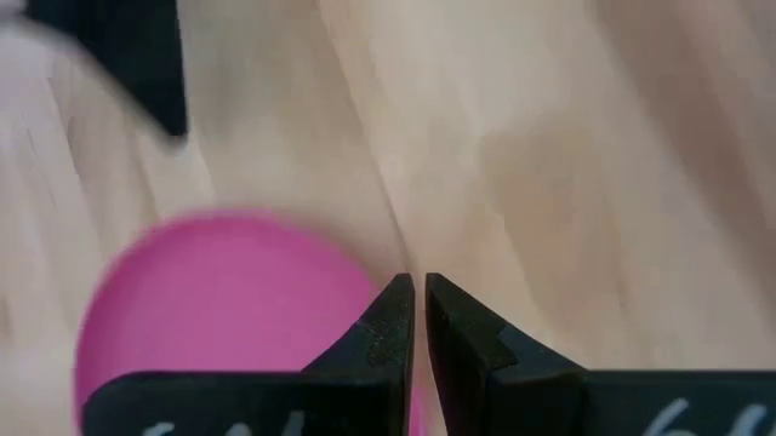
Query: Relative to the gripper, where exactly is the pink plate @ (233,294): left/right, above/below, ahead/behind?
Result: 95 millimetres left, 58 millimetres down, 91 millimetres forward
